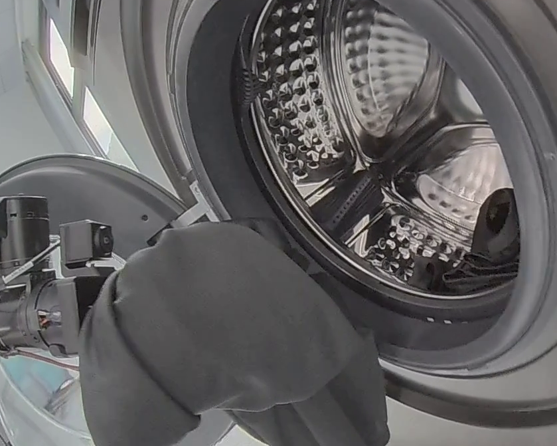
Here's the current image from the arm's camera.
### Distance to the spot at pixel 193,127 exceeds distance to the spot at pixel 546,334 by how much?
Estimated 17.0 cm.

### Give me the depth of the spot at pixel 334,207.
Around 52.5 cm.

### How far back from the lens is the spot at pixel 448,22?
10.7 cm.

### Can you tell if the spot at pixel 294,230 is more than 30 cm away from the camera?
Yes.

### Depth estimate for the spot at pixel 228,18, please.
The spot at pixel 228,18 sits about 23.4 cm away.

### how about the spot at pixel 465,365, is it farther than 50 cm from the camera
No.

### Please determine how far apart the spot at pixel 546,334 and the spot at pixel 465,365 are.
Close to 8.0 cm.

